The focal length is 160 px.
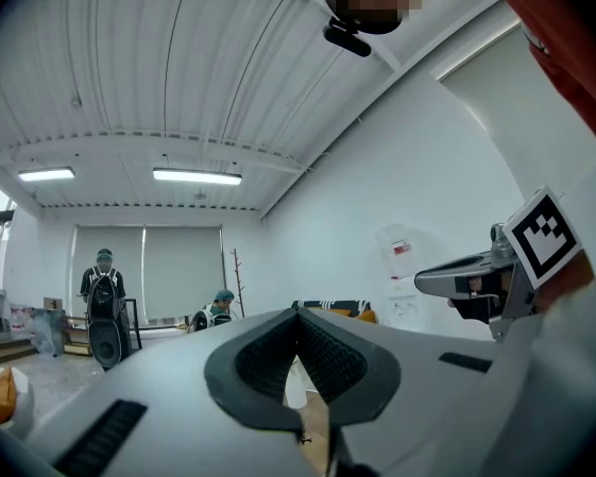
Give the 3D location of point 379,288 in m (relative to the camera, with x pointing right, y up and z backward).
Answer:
(0.889, -0.552, -1.620)

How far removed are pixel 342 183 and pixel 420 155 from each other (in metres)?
0.968

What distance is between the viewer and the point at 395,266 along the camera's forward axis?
4.025ft

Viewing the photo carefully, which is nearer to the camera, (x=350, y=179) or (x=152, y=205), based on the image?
(x=350, y=179)

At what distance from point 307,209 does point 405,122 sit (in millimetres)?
1779

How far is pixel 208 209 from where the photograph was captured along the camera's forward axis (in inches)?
130.30

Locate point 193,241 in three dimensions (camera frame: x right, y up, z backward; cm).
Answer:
(-227.9, -9.3, -315.6)

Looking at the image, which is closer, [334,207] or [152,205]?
[334,207]

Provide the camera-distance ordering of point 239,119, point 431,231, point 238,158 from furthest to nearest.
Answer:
point 238,158
point 239,119
point 431,231

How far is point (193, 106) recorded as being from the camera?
1208mm

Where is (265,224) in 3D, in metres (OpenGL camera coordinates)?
(-0.810, 0.336, -3.879)

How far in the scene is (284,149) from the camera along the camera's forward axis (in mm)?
2233

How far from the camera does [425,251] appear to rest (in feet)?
4.032

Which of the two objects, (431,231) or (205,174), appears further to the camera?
(205,174)

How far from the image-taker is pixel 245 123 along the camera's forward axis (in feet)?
5.387

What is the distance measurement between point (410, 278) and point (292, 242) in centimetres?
210.2

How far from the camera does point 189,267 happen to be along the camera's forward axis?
300.2 cm

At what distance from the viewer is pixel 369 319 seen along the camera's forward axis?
157.0cm

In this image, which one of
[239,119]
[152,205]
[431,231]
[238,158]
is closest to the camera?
[431,231]

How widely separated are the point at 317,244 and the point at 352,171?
115.9 cm

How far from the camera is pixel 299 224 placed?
2774 millimetres

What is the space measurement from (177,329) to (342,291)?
3.045m

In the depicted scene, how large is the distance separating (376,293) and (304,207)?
1.682 m
